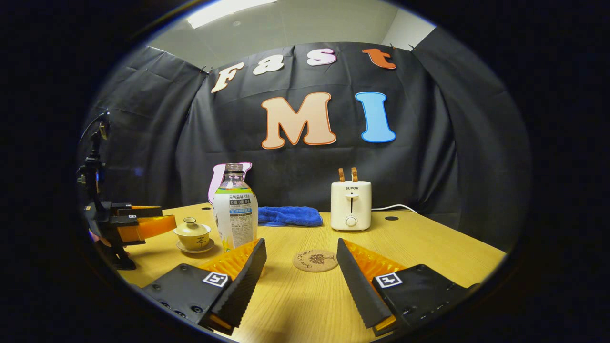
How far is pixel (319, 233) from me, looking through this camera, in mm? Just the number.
341
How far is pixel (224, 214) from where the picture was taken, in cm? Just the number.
14.7
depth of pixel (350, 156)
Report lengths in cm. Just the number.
53.4
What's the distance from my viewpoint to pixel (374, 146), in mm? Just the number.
505
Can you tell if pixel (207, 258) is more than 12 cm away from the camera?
Yes
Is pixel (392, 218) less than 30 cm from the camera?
No
